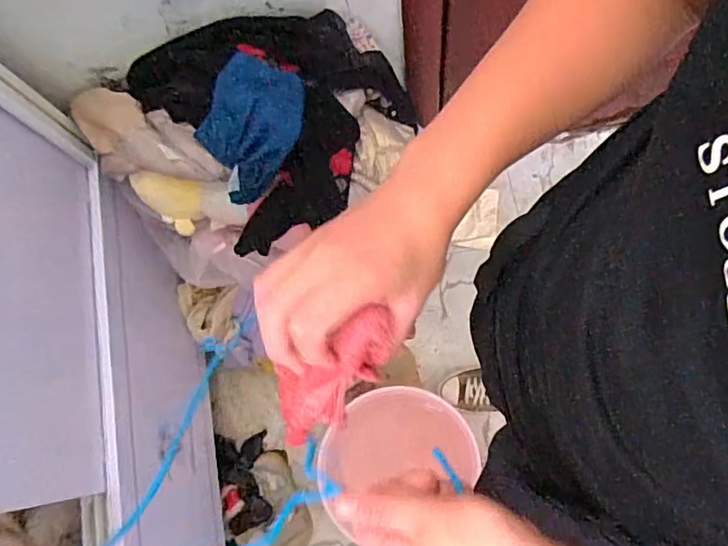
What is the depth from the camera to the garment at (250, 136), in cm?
88.6
